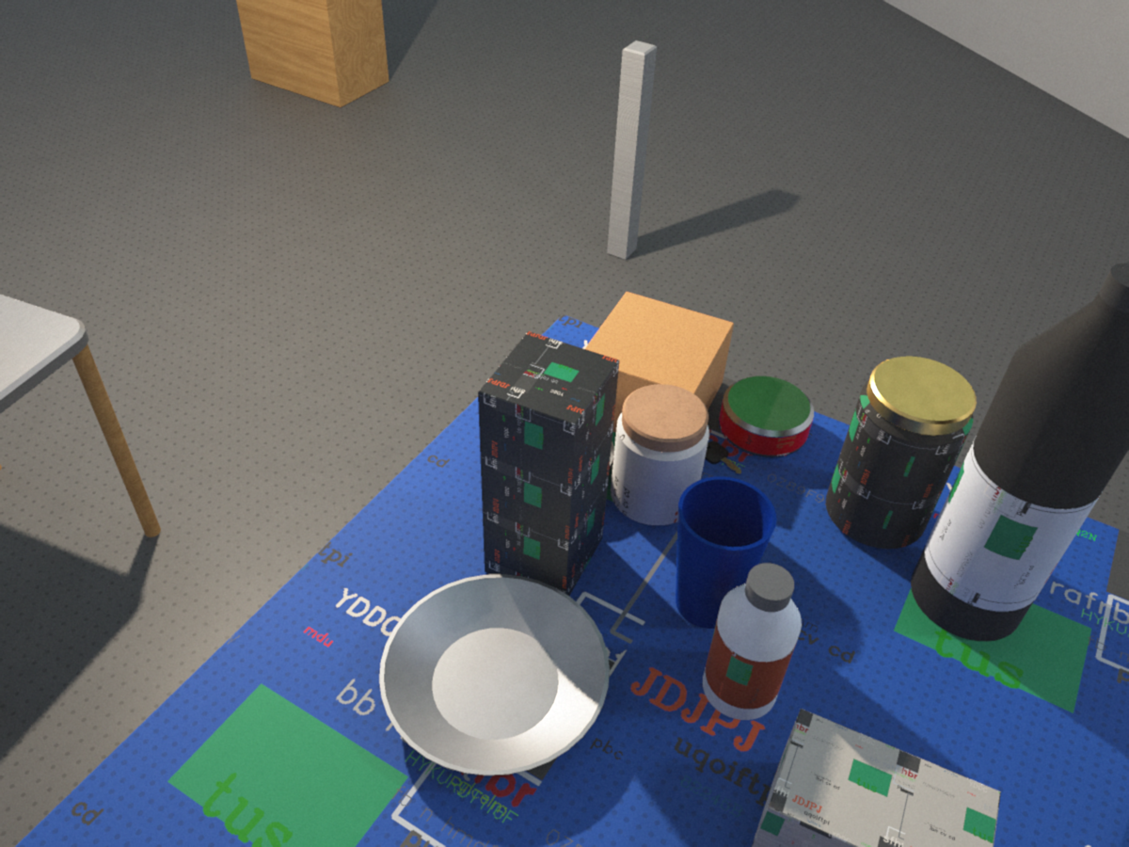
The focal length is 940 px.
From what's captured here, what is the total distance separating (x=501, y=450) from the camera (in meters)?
0.66

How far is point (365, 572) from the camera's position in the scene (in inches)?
30.03

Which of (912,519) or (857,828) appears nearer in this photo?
(857,828)

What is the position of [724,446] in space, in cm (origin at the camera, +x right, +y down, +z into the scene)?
(15.1, 2.2, 88.5)

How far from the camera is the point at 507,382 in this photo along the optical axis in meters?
0.64

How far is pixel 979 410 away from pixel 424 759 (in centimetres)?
173.1

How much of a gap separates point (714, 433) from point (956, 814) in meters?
0.42

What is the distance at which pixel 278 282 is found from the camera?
2295 mm

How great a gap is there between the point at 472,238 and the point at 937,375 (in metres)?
1.87

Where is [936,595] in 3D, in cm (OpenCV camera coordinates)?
(29.0, 13.4, 73.2)

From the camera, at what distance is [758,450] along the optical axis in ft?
2.84

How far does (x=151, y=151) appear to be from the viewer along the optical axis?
2752mm

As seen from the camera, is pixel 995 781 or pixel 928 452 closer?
pixel 995 781

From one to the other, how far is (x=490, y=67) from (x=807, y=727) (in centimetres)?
307.2

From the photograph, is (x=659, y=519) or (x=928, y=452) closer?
(x=928, y=452)

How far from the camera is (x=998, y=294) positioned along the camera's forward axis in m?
2.37

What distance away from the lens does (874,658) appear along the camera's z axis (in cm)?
72.0
